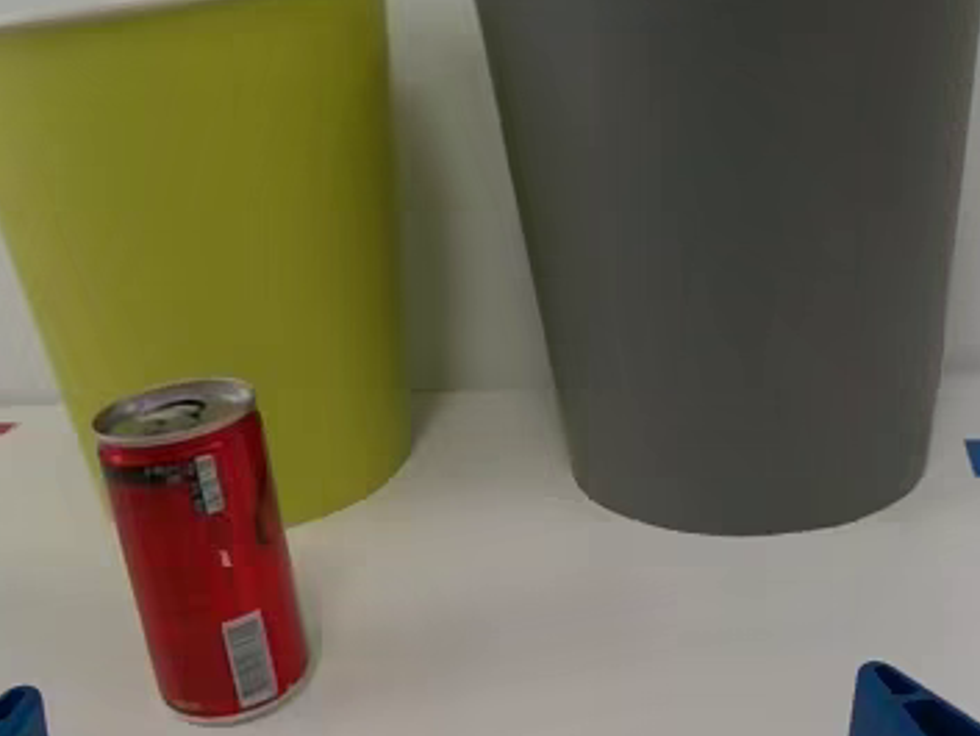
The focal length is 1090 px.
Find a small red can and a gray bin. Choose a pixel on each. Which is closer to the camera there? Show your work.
Small red can: pixel (192, 490), depth ~ 32.7 cm
Gray bin: pixel (739, 206), depth ~ 38.0 cm
Compare the depths: 32.7 < 38.0
Closer: small red can
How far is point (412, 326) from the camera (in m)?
0.631
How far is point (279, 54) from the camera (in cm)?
42.0
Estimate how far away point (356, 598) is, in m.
0.428
